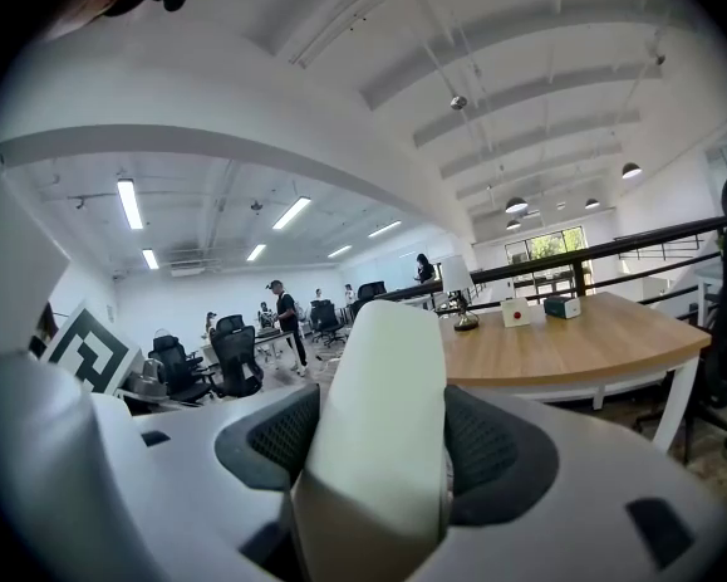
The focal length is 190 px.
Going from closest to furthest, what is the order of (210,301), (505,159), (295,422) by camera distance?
(295,422), (505,159), (210,301)

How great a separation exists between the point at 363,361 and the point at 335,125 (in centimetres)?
237.2

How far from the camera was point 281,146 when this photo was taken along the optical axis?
117.2 centimetres

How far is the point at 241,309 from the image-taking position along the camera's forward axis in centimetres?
564.3

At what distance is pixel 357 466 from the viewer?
0.061 meters

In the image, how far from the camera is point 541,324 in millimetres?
598

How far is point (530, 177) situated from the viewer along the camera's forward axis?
3.815m

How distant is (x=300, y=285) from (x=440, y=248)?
4.880 m

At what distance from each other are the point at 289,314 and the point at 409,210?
2.869m

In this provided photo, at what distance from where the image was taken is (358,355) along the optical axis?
0.100m

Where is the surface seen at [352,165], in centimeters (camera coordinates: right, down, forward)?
(-12.7, -126.4, 172.4)

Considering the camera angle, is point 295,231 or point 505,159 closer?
point 505,159

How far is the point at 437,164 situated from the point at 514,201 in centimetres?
197.0

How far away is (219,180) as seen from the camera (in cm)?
271.9

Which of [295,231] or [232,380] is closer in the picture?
[232,380]

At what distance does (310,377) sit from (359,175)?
2.953 meters

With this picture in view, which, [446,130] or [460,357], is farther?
[446,130]

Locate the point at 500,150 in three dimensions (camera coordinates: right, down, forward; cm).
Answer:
(302.6, -323.7, 311.6)

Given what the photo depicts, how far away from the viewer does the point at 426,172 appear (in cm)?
343.1

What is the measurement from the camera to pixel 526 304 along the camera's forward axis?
670mm

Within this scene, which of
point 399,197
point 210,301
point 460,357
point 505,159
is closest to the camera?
point 460,357

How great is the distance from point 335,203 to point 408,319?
5486 millimetres

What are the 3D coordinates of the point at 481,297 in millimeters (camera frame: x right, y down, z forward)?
(3689, 178, 5309)
